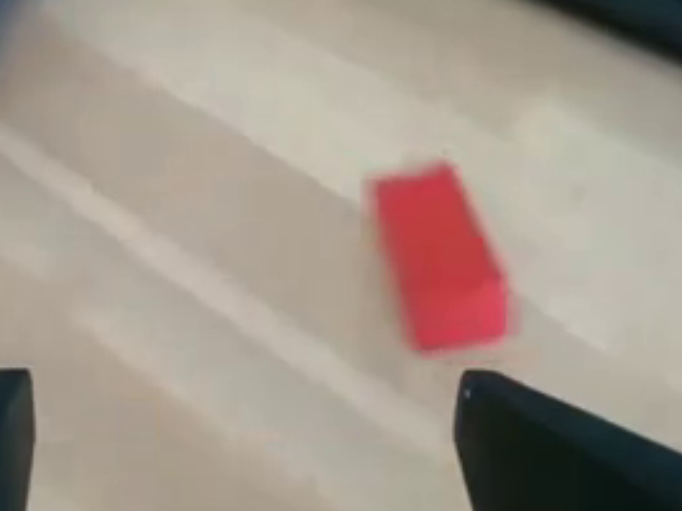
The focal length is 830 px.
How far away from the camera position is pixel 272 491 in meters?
0.260

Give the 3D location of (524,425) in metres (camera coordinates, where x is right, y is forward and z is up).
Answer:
(0.019, 0.095, -0.019)

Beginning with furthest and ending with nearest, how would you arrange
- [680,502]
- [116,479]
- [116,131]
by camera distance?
[116,131] → [116,479] → [680,502]

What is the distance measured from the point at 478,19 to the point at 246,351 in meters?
0.150

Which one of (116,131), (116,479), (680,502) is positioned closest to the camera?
(680,502)

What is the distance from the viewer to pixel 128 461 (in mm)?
264

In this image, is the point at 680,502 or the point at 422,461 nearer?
the point at 680,502

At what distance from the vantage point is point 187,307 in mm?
284

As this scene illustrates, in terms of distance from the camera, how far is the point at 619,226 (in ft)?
0.955

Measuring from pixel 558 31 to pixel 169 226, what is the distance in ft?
0.508

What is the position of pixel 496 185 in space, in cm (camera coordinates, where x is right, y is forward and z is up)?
(5.0, 29.8, 2.3)

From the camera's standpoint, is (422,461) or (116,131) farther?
(116,131)

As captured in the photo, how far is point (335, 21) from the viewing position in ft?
1.070

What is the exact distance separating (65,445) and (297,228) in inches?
4.35

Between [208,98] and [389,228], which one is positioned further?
[208,98]

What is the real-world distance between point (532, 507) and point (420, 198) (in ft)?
0.659

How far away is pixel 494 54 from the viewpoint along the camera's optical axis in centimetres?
31.7

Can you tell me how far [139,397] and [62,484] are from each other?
0.039 meters

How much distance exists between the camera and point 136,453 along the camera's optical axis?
265mm

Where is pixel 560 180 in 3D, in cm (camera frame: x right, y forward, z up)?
(7.0, 29.8, 2.5)

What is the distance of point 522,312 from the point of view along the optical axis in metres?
0.281

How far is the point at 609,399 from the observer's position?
27.0 cm

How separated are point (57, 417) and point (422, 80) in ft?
0.585
